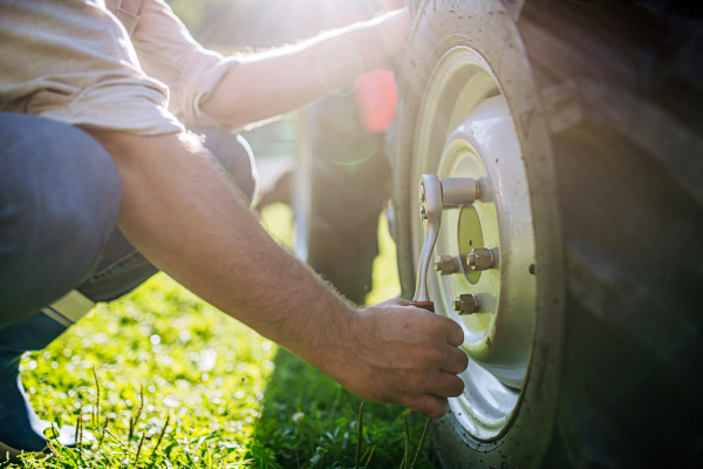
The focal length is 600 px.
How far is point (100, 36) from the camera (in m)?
0.589
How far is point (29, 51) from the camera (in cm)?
57.2
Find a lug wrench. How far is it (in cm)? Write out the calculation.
Position in the image: (434, 218)
Edge pixels: (415, 305), (450, 178)
Size in the image = sqrt((450 - 415)**2 + (305 - 178)**2) = 132 px
Actual size ~ 14.3 cm
Depth = focal length * actual size / size in the image = 600 * 14.3 / 132 = 65.0 cm
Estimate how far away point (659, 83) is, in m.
0.426
